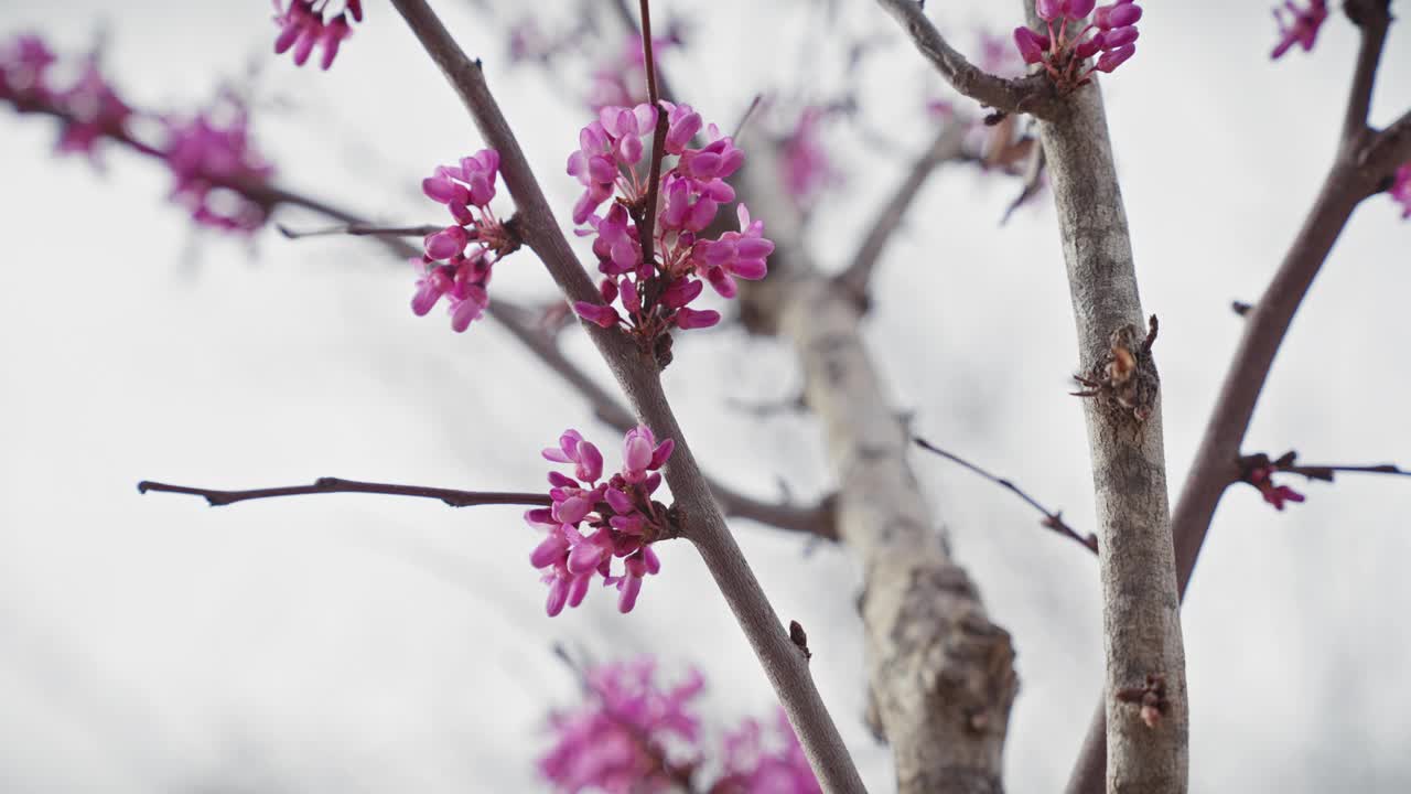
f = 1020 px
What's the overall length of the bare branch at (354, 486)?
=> around 8.5 cm
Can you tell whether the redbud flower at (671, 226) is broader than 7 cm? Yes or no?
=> no
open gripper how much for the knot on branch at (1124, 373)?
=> around 1.8 cm
